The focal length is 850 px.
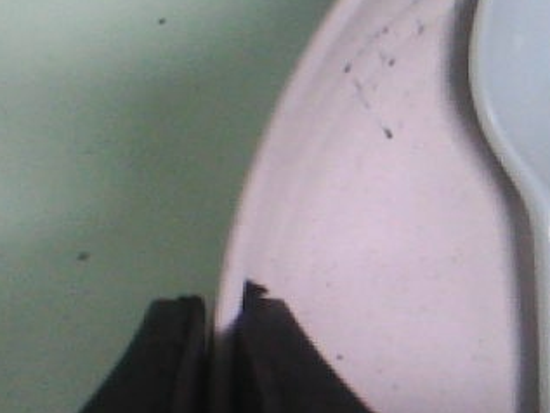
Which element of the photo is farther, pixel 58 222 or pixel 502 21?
pixel 58 222

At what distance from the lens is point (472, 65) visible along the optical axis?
0.17m

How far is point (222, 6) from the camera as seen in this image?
0.806 feet

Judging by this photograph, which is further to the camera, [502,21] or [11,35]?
[11,35]

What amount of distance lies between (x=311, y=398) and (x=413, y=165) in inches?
3.10

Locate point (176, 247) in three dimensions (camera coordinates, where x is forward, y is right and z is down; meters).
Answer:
(0.222, -0.026, 0.011)

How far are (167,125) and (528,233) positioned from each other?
100 mm

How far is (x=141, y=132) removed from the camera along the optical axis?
22.5 cm

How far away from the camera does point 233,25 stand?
0.24 metres

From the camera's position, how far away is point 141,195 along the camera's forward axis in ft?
0.72

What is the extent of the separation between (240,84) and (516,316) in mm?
105

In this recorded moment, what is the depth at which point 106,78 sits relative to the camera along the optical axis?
0.23m

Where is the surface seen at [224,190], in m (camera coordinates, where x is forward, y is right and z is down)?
(0.232, -0.014, -0.005)

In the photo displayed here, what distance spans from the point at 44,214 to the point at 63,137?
0.02m

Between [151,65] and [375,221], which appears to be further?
[151,65]

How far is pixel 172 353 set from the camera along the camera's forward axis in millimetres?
102

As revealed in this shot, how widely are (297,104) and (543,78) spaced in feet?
0.20

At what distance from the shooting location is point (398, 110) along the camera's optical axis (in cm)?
16.1

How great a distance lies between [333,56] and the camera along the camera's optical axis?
0.15 meters

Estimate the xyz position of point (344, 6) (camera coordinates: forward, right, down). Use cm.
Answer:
(13.6, 1.1, -3.2)

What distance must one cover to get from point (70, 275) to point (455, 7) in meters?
0.11

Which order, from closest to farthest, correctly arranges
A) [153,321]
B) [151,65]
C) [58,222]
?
[153,321] → [58,222] → [151,65]

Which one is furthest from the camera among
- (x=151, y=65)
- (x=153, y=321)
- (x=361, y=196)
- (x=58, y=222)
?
(x=151, y=65)
